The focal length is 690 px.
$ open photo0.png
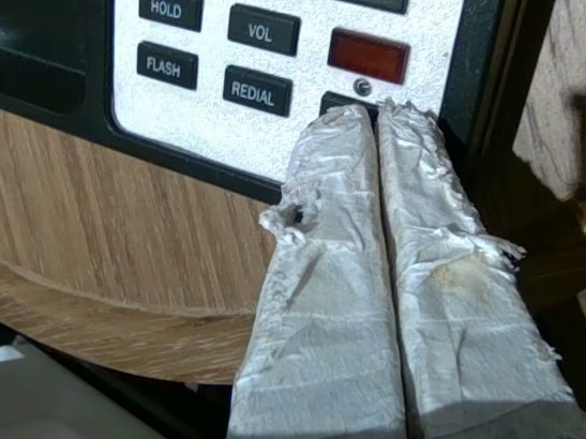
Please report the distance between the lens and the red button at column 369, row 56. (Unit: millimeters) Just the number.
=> 126
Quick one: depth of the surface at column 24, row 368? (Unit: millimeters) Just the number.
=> 379
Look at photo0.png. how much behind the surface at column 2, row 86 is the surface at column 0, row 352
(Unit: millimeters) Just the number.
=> 231
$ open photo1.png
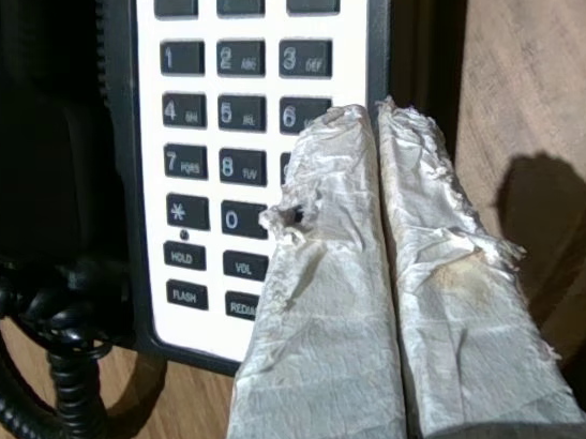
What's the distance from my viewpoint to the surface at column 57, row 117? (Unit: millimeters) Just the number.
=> 204
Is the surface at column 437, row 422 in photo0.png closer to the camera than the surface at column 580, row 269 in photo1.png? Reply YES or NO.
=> YES
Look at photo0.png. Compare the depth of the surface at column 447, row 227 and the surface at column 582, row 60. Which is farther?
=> surface at column 582, row 60
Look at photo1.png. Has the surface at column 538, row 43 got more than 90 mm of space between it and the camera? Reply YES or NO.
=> YES
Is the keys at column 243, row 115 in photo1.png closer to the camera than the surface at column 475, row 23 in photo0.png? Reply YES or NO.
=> NO
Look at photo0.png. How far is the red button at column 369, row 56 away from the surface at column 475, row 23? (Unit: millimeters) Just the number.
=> 20
